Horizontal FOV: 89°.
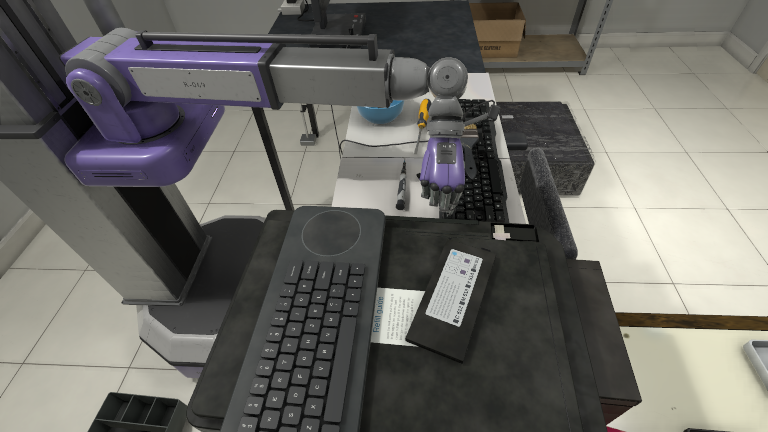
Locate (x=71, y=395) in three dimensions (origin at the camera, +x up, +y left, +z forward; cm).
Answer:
(-61.1, 106.3, 132.5)

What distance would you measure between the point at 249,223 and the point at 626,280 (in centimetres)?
148.5

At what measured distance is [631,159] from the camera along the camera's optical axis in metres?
2.01

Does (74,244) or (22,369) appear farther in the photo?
(22,369)

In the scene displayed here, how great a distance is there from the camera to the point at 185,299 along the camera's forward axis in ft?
4.16

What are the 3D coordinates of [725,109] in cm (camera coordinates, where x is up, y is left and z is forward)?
(61.8, -198.1, 226.0)

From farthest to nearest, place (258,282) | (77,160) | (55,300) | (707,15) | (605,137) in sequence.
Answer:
(707,15)
(605,137)
(55,300)
(77,160)
(258,282)

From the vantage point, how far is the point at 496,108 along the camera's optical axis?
2.272 feet

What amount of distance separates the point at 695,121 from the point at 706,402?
222.7 centimetres

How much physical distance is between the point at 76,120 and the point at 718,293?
2109mm

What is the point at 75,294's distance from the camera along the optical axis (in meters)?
1.59

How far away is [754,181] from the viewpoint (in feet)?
6.12

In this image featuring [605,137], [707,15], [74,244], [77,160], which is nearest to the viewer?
[77,160]

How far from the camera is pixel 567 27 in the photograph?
2737 millimetres

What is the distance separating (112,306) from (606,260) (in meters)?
2.00

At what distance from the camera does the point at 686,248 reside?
1625 millimetres

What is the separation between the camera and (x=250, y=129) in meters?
2.32

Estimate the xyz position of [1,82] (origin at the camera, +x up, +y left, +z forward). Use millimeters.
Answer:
(244, 700, 713)

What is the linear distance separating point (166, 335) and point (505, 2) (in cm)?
268.8

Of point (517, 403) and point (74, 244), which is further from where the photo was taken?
point (74, 244)

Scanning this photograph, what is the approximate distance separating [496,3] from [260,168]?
1886mm

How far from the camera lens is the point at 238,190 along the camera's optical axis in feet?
6.46
